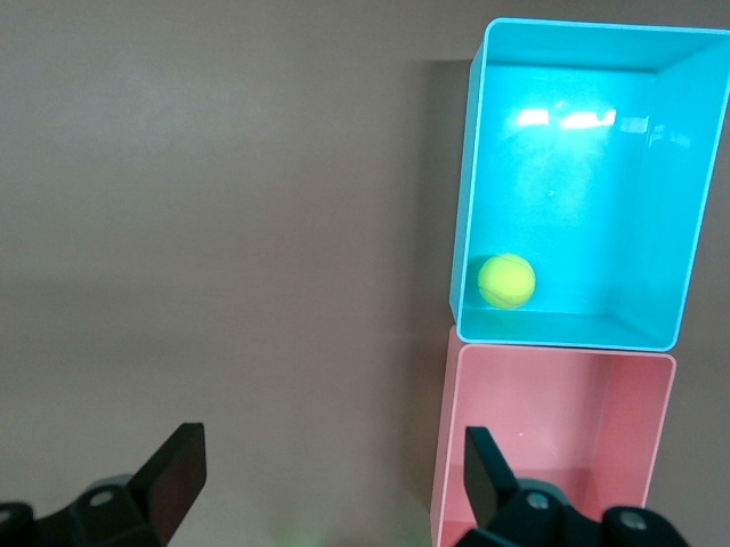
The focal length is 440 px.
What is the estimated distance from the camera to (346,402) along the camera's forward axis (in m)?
0.60

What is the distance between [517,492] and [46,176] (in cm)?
62.9

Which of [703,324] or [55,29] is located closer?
[55,29]

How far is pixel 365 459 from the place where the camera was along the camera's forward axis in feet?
2.02

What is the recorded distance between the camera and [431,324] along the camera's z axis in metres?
0.57

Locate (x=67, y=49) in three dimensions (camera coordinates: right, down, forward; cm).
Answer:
(-34.6, -26.1, 50.5)

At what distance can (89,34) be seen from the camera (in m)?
0.50

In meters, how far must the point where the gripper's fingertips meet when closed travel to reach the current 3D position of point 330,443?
0.48

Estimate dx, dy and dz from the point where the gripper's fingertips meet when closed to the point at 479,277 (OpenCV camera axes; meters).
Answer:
(0.143, -0.057, 0.358)

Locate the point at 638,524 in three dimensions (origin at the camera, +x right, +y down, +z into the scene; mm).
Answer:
(58, 53, 93)

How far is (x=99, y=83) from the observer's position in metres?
0.51

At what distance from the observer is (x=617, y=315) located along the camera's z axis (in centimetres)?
56.7

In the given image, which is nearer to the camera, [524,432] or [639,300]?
[639,300]

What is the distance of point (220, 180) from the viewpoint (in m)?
0.54

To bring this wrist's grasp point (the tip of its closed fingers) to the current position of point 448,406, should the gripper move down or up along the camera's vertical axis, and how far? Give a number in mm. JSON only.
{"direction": "down", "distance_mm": 96}

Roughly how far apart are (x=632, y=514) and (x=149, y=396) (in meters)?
0.62

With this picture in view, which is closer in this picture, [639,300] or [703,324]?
[639,300]

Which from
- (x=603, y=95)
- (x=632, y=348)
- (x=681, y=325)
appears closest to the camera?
(x=632, y=348)

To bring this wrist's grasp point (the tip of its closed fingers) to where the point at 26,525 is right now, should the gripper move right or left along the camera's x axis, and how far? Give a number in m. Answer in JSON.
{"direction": "left", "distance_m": 0.067}

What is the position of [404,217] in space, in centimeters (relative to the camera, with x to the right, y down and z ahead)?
(4.5, -7.2, 54.6)

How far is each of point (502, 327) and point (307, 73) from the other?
37.2cm

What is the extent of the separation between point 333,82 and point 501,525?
507 millimetres

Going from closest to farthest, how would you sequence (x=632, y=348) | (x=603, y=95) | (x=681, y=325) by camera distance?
(x=632, y=348) → (x=603, y=95) → (x=681, y=325)

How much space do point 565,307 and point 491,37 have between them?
33.8cm

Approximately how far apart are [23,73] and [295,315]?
426mm

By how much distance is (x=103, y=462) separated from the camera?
2.020 ft

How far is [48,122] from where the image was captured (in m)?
0.52
